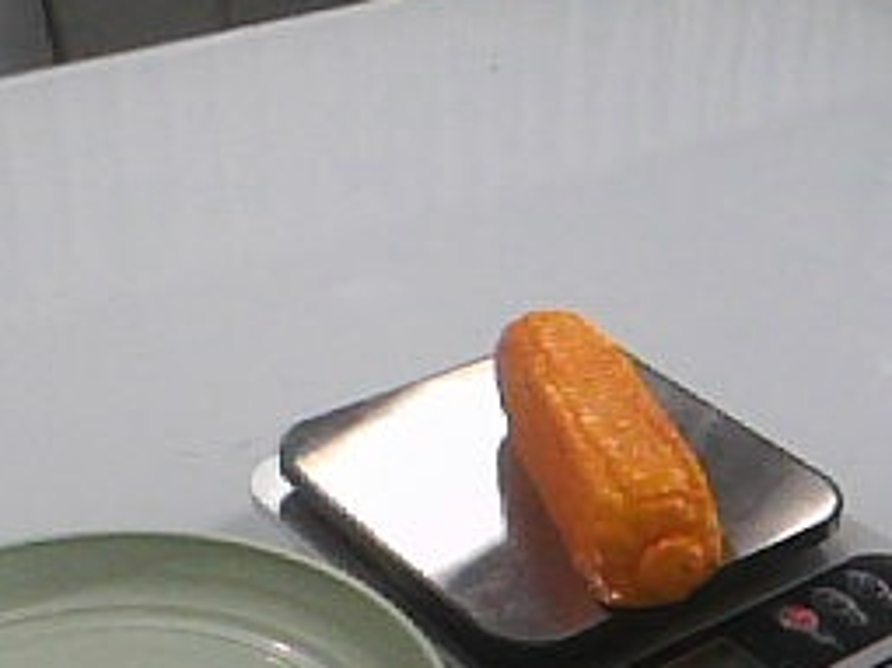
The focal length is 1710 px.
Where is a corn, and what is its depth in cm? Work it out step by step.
Location: (596, 442)
Endpoints: (538, 491), (670, 420)
Size in the image = sqrt((670 - 538)**2 + (491 - 420)**2) = 150 px
True size ~ 4.3 cm
Distance from the camera = focal length * true size / size in the image = 1710 * 4.3 / 150 = 49.0 cm
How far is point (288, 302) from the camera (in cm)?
71.3
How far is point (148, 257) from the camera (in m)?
0.749
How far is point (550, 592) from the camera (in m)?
0.481
